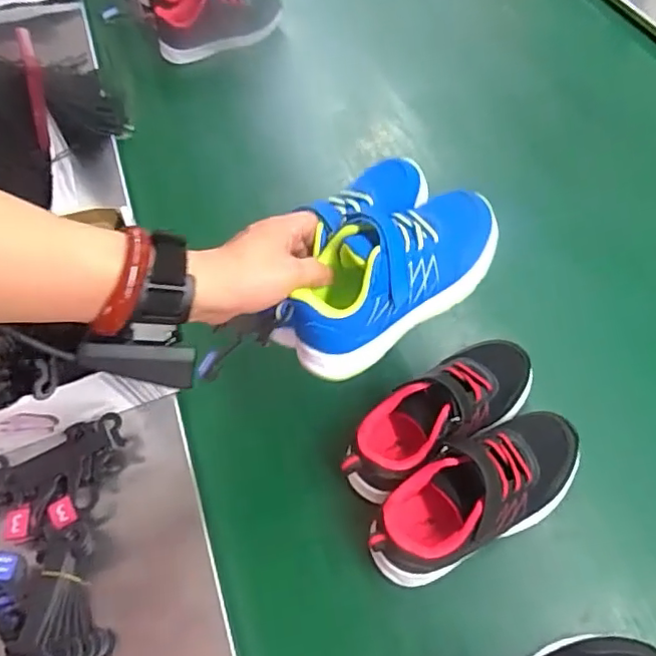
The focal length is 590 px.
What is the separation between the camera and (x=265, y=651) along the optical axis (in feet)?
1.60

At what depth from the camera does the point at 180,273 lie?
38.1cm

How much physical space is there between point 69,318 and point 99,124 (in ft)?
1.72

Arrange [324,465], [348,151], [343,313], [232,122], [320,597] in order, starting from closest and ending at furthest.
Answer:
[343,313], [320,597], [324,465], [348,151], [232,122]

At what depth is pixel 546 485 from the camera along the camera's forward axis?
0.47 m

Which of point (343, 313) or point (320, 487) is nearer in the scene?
point (343, 313)

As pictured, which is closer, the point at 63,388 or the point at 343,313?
the point at 343,313

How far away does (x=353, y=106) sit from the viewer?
81.9 centimetres

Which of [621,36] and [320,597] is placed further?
[621,36]

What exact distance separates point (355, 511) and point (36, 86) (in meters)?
0.56

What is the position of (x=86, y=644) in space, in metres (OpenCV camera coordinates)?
(-0.175, 0.232, 0.455)

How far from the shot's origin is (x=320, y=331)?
433 mm

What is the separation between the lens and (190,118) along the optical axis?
87.9 cm

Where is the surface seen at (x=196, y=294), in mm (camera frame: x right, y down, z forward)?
(-84, -22, 388)

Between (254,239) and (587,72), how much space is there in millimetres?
666

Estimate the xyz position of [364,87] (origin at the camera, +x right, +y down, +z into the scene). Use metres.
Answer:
(0.055, -0.349, 0.844)

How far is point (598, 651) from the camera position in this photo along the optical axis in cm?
41.5

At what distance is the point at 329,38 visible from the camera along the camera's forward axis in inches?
38.83

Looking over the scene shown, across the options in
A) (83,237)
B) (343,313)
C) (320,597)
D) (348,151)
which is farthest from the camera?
(348,151)

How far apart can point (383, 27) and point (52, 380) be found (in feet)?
2.70

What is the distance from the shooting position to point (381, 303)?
43.0 centimetres

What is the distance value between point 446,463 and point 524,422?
0.314 ft

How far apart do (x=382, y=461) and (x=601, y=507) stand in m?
0.26
